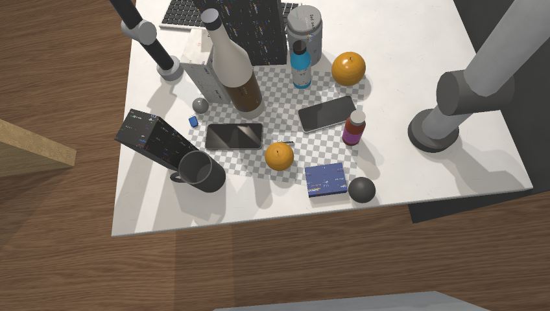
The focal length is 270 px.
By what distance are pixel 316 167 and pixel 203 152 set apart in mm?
254

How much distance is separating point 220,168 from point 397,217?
999mm

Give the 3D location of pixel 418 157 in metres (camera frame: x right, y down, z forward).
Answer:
(0.329, 0.004, 0.615)

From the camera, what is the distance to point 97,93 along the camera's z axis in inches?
70.22

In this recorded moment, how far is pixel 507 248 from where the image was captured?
3.857 ft

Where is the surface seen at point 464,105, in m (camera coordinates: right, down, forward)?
(0.306, -0.081, 0.435)

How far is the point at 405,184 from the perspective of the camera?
600 millimetres

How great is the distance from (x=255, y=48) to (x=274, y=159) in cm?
30.4

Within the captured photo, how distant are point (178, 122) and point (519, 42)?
27.43 inches

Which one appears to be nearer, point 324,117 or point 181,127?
point 324,117

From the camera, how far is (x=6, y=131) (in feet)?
4.180

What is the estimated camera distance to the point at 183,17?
838mm

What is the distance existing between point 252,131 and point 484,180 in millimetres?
533

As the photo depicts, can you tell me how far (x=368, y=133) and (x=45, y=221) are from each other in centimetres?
182.0

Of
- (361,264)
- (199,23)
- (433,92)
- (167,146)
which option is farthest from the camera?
(361,264)

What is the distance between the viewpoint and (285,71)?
74.1cm

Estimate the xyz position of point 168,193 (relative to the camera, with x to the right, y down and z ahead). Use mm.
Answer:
(-265, 95, 672)

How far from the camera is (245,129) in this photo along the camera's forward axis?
691 mm

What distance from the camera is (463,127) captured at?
0.623m

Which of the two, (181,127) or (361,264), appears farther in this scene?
(361,264)

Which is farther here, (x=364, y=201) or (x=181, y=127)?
(x=181, y=127)

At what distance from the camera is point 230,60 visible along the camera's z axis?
509mm

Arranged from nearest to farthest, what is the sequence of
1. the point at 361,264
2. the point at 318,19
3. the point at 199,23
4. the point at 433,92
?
the point at 318,19
the point at 433,92
the point at 199,23
the point at 361,264
